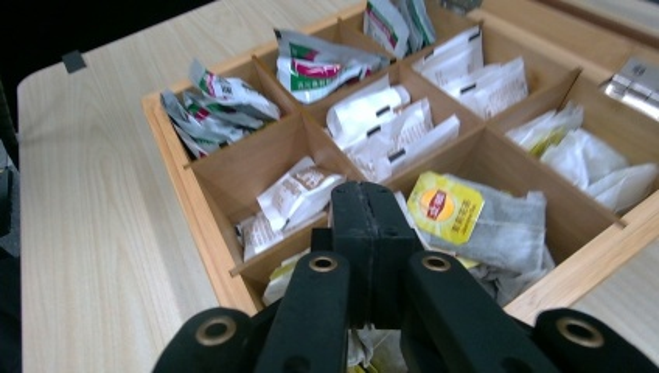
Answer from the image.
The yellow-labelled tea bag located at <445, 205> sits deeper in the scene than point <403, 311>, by 0.08 meters.
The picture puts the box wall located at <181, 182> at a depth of 0.17 meters.
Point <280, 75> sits 0.23 meters from the camera.
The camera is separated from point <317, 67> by 0.22 meters.
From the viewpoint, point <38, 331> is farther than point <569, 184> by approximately 0.07 meters.
